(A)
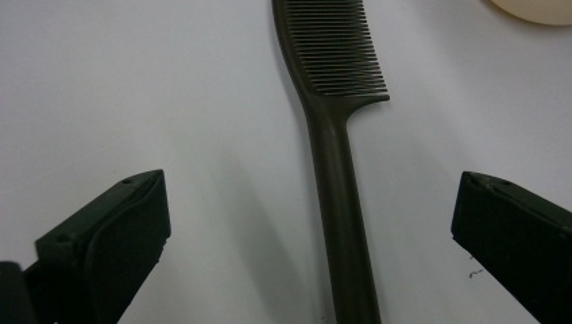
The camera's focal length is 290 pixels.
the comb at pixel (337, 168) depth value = 13.4cm
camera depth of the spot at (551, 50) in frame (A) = 16.6cm
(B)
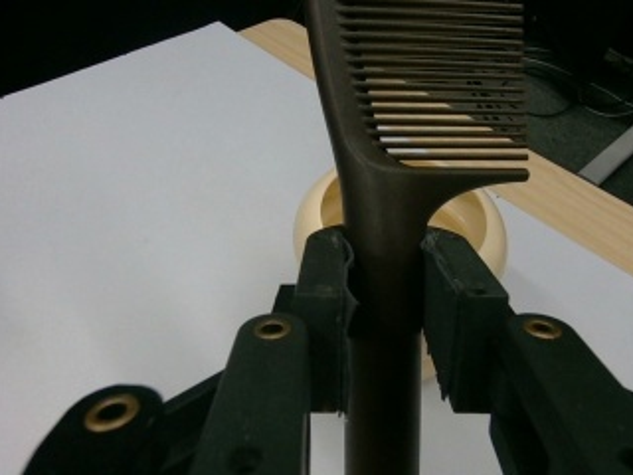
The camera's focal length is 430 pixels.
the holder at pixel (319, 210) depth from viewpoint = 19.9cm
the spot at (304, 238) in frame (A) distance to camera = 14.3cm
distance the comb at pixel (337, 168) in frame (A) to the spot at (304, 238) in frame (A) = 3.8cm
